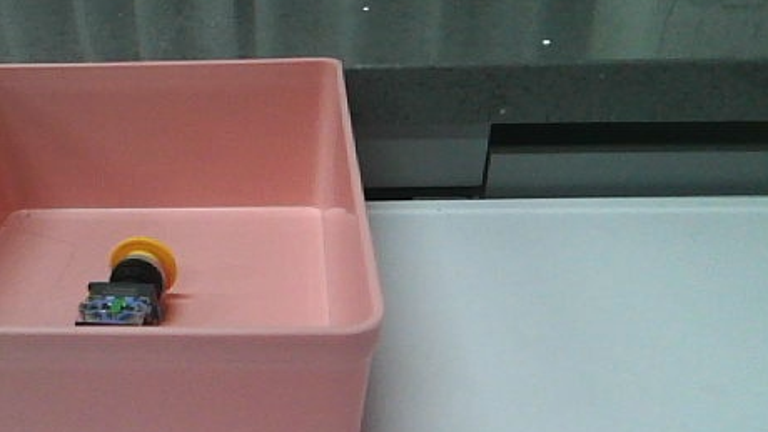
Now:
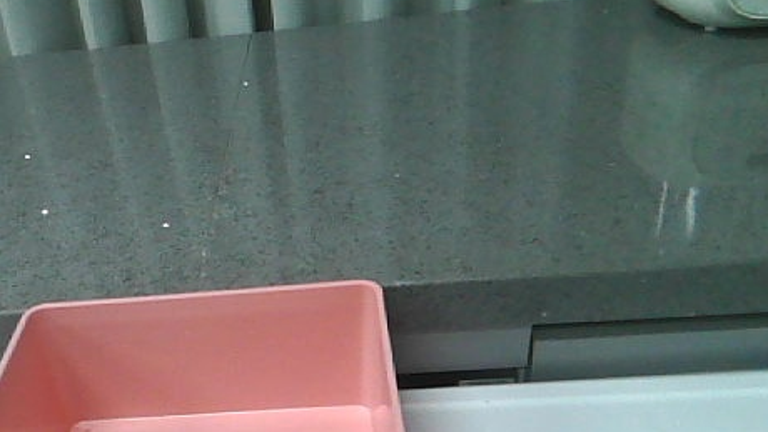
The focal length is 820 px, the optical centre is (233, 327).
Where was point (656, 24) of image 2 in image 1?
out of view
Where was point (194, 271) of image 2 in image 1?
[151, 55]
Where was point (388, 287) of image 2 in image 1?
[349, 69]
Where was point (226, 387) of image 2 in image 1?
[175, 176]
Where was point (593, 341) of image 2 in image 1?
[550, 153]
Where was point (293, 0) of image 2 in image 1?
out of view
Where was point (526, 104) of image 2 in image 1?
out of view
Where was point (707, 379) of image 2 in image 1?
[660, 199]
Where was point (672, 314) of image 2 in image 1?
[629, 119]
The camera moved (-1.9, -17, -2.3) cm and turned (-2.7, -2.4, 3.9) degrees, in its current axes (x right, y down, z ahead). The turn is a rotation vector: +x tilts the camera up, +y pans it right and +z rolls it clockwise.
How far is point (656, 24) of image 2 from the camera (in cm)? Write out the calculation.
Match in image 1: out of view, so can't triangulate
Depth by eye ≈ 88.6 cm
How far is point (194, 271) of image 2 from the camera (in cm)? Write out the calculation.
Match in image 1: (151, 55)
Lens distortion: small
With the camera's turn undone = (151, 55) rotated by (2.7, 2.4, -3.9) degrees = (165, 18)
Shift in y = 18 − 271 = -253 px
Pixels from centre = 18 − 327 = -309 px
Depth = (focal length × move down − pixels from centre × move ahead) / shift = (820 × (-17) − (-309) × (-2.3)) / (-253) = (-13940 − 710.7) / (-253) = -14650.7 / (-253) = 57.9 cm
